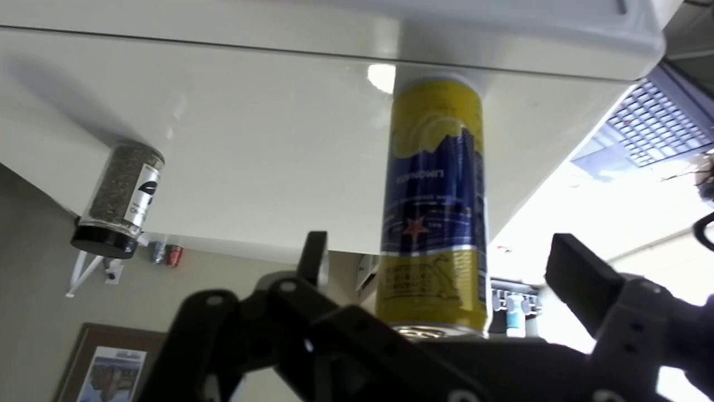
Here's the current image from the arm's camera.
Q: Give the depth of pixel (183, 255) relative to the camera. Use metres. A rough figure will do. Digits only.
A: 2.30
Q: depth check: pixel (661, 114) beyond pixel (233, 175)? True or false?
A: true
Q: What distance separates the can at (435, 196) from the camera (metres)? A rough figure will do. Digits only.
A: 0.21
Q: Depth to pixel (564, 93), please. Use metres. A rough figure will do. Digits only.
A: 0.25
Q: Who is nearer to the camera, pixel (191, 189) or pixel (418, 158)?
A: pixel (418, 158)
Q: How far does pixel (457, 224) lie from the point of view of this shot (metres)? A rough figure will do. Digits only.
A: 0.21
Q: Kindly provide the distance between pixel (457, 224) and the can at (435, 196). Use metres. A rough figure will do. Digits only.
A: 0.02
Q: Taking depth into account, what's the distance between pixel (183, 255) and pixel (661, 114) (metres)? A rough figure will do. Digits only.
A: 2.25
